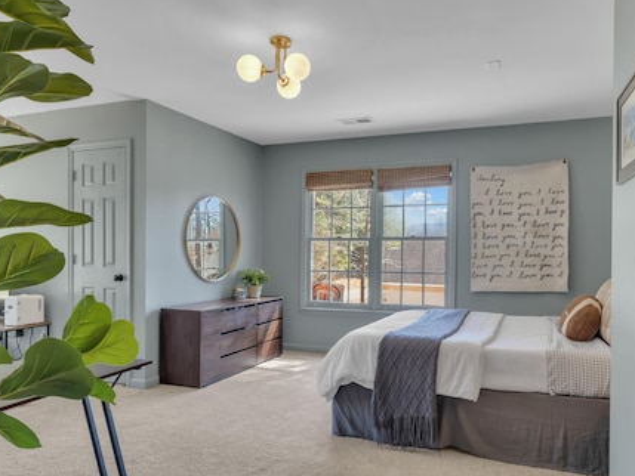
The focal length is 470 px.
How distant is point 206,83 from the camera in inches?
153

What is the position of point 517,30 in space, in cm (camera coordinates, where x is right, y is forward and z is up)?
(122, 280, 127)

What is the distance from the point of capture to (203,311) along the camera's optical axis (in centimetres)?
427

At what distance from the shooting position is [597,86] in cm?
362

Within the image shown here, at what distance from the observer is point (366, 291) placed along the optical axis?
542 centimetres

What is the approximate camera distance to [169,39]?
3.14 m

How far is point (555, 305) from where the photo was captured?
447 cm

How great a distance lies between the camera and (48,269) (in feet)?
2.42

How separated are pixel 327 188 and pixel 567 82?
2.80 metres

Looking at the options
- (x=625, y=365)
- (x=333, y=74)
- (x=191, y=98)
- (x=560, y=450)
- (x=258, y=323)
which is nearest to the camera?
(x=625, y=365)

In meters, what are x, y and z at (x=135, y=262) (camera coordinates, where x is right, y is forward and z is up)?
(-1.61, 4.34, -0.23)

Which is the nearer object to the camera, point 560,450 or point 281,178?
point 560,450

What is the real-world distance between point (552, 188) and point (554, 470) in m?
2.95

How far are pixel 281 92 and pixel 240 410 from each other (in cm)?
232

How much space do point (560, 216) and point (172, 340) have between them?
154 inches

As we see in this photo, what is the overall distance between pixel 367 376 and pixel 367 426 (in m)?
0.34

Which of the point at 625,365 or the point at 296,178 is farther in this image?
the point at 296,178

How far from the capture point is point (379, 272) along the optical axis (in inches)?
210

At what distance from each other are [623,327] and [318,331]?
13.9 feet

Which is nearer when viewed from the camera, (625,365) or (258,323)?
(625,365)

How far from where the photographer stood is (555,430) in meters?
2.45

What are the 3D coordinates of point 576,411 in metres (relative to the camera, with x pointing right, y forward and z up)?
(1.43, 2.40, -0.96)

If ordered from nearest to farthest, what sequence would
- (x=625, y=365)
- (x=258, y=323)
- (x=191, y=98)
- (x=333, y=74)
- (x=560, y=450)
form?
(x=625, y=365)
(x=560, y=450)
(x=333, y=74)
(x=191, y=98)
(x=258, y=323)
